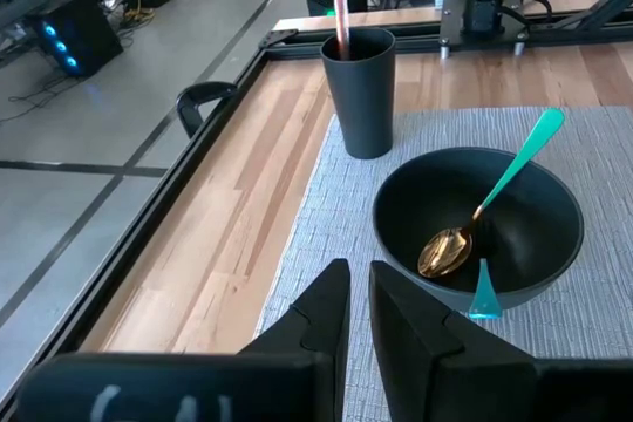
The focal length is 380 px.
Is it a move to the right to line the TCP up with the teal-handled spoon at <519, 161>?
yes
